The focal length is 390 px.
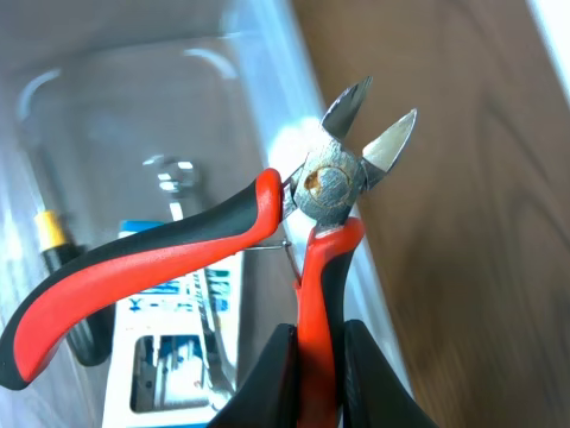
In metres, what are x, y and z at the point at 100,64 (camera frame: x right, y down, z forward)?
(-0.132, -0.108, 0.286)

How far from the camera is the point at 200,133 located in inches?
11.52

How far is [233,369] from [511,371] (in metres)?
0.239

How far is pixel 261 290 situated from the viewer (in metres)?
0.286

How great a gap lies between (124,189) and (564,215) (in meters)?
0.388

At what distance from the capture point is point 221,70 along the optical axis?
0.302 m

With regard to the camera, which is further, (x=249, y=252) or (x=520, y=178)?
(x=520, y=178)

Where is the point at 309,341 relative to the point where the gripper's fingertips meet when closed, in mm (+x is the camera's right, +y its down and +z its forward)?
(-1, -7, -11)

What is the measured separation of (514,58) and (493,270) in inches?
8.32

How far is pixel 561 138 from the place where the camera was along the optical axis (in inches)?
14.20

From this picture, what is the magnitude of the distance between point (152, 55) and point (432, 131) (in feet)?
0.780

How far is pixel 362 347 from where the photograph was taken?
0.247 feet

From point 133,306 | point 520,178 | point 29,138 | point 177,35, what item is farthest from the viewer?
point 520,178

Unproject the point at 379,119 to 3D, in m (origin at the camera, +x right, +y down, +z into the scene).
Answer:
(0.081, -0.081, 0.324)

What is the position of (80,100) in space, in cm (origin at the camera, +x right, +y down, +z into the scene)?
(-14.3, -8.0, 28.0)

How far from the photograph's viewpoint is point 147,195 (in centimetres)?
28.0

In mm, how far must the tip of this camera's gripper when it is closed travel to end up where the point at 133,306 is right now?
177

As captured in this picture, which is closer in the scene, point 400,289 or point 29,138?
point 29,138

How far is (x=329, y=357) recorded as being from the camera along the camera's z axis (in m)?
0.083

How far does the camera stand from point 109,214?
27.3 cm

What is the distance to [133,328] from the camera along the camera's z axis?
23.9 cm

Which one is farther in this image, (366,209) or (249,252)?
(366,209)

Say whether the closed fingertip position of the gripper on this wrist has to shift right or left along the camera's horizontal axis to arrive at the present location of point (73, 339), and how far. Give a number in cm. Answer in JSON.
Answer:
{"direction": "left", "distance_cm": 13.3}

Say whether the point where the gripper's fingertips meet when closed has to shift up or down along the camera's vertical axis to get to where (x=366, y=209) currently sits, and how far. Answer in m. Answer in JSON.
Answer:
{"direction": "up", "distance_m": 0.038}

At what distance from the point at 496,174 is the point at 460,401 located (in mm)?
200

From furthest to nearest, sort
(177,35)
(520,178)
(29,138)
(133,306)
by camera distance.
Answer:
(520,178)
(177,35)
(29,138)
(133,306)
